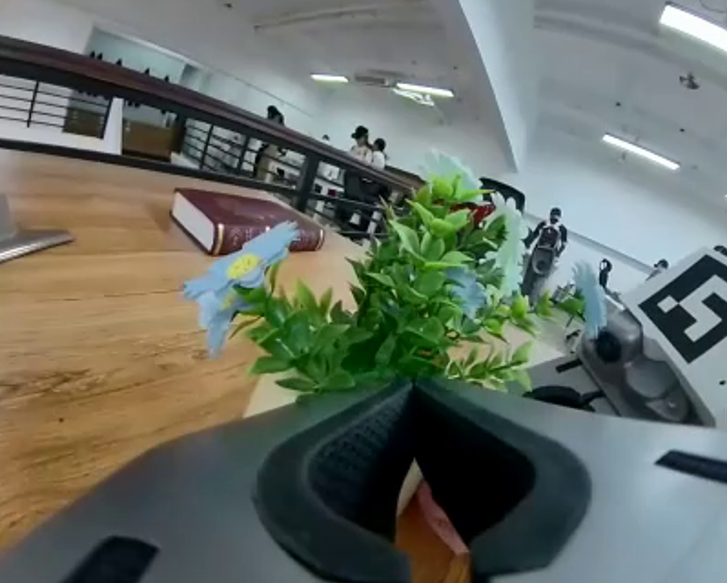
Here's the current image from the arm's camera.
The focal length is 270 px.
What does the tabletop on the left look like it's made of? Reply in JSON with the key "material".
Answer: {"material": "wood"}
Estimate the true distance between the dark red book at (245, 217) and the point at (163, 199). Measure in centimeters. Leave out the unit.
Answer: 20.6
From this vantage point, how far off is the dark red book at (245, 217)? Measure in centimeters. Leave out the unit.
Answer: 39.4
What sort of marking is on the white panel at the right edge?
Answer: It has a black square with a blocky white pattern inside, like a printed marker code.
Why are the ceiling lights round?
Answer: They're long and straight, not round.
